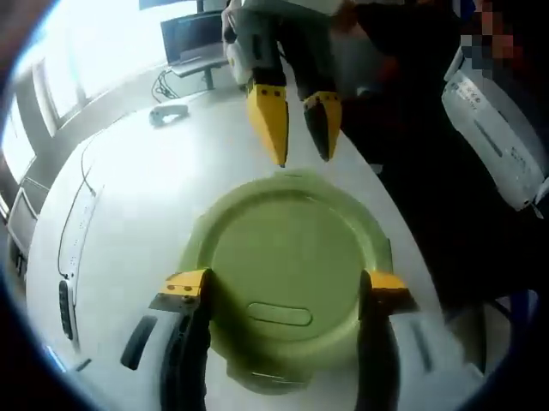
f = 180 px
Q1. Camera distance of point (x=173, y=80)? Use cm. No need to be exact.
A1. Somewhere near 68 cm.

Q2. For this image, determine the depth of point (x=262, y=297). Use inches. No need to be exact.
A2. 4 in, roughly.

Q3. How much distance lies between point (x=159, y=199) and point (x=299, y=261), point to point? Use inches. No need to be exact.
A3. The distance is about 10 in.

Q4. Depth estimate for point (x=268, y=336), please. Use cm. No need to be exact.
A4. That's 9 cm.

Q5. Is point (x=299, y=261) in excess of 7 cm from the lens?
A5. yes

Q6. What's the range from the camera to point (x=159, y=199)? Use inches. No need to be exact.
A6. 10 in.

